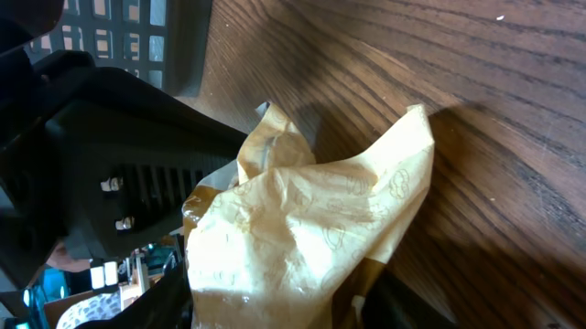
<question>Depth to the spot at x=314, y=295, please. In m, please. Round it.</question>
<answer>0.07 m</answer>
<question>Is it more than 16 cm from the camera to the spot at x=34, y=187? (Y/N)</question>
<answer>N</answer>
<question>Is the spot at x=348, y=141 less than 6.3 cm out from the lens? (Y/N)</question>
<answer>N</answer>
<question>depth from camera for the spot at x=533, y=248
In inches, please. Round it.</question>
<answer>3 in</answer>
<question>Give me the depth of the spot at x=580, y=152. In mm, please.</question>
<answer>75 mm</answer>
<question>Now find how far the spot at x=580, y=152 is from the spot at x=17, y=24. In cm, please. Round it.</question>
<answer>17 cm</answer>
